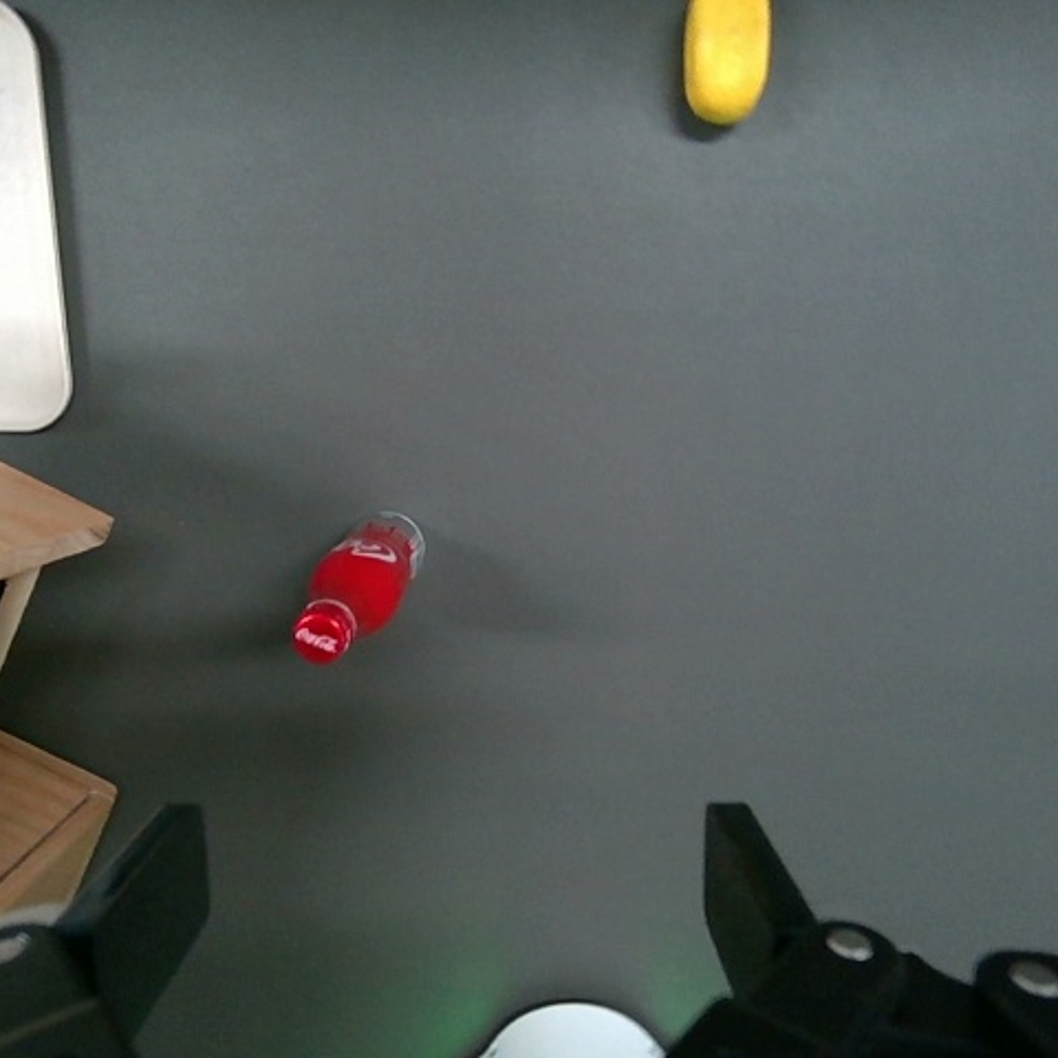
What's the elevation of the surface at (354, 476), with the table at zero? It's 0 millimeters up.
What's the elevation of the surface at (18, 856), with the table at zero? Its height is 104 millimeters.
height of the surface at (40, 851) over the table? Its height is 90 millimeters.
